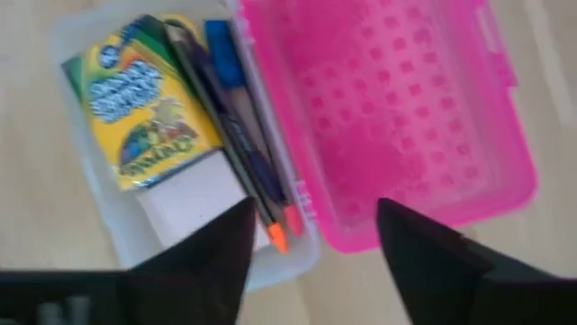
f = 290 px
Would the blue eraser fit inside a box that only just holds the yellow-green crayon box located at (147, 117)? Yes
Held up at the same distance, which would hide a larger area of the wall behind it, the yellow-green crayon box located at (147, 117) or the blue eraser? The yellow-green crayon box
